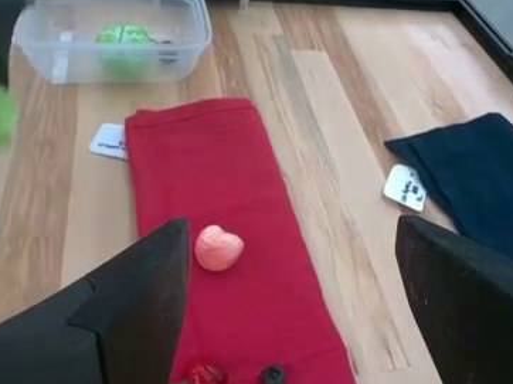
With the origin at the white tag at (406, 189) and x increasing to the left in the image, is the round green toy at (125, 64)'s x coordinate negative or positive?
positive

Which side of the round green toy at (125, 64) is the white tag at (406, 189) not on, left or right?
left

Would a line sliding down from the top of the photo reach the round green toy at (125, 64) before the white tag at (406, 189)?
yes

